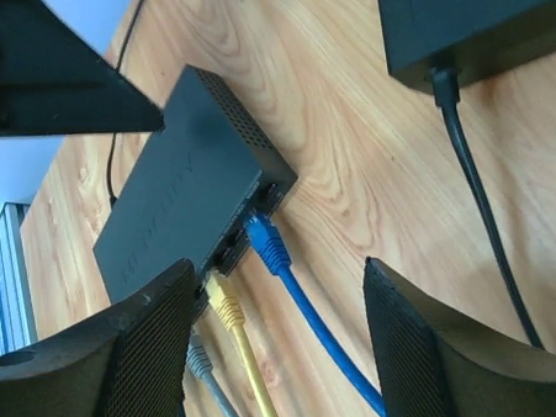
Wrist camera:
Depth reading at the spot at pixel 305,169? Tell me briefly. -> I'd estimate 23.8 centimetres.
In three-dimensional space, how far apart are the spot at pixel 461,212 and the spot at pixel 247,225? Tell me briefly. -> About 10.4 centimetres apart.
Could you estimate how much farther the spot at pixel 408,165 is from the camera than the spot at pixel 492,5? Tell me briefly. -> by 5.7 centimetres
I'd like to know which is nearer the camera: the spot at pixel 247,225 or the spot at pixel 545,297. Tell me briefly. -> The spot at pixel 545,297 is closer to the camera.
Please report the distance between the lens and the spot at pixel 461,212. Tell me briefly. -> 17.9 centimetres or so.
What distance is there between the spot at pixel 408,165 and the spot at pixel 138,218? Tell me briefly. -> Around 17.8 centimetres, point to point.
